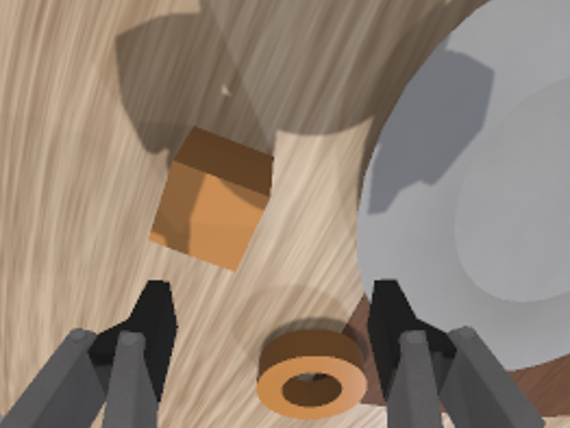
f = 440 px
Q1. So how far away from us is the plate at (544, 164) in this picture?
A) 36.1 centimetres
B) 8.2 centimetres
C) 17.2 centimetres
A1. C) 17.2 centimetres

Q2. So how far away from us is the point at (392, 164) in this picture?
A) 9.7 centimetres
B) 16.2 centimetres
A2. B) 16.2 centimetres

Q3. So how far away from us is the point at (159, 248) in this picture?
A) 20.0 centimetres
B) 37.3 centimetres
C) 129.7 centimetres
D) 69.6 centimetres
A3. A) 20.0 centimetres

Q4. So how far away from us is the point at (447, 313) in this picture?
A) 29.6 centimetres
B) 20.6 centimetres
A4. B) 20.6 centimetres

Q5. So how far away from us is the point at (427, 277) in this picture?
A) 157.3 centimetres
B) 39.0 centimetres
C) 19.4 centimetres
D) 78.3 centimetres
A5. C) 19.4 centimetres

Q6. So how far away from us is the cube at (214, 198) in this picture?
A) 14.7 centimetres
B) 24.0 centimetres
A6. A) 14.7 centimetres

